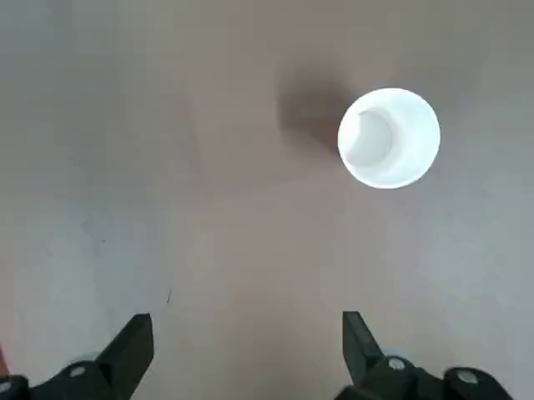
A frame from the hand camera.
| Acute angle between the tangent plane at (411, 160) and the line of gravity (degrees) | 6° |
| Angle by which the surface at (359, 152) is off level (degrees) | 5° |
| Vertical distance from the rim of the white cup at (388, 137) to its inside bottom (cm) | 8.5 centimetres |
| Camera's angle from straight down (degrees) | 11° |
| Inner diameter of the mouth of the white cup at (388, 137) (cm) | 6.7 centimetres |
